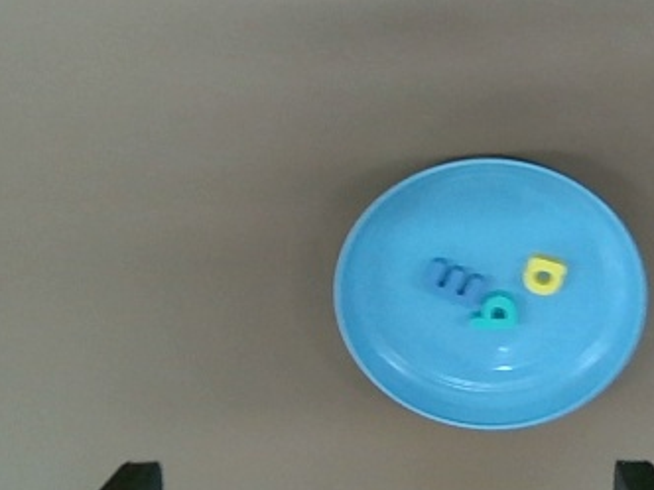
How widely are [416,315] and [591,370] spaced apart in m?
0.12

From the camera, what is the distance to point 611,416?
0.53m

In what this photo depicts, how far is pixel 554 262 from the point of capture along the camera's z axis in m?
0.48

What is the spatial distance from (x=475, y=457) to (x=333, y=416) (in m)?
0.11

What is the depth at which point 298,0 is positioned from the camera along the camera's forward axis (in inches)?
17.66

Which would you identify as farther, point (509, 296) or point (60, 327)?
point (60, 327)

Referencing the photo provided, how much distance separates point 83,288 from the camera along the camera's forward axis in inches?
22.26

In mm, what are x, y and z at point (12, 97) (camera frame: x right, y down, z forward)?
(-197, -95, 512)

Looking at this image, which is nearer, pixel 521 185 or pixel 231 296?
pixel 521 185

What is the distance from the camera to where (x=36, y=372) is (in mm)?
606

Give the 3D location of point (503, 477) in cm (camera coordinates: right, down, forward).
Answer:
(13.3, 17.4, 57.2)

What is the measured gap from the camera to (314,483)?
1.986 ft

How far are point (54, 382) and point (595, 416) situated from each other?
398mm

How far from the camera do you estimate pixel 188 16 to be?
0.47 metres

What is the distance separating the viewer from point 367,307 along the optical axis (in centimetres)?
51.3

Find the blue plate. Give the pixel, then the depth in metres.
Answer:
[416, 359], 0.528 metres

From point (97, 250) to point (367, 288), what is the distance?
0.19 metres

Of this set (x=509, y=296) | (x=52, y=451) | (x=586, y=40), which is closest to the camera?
(x=586, y=40)
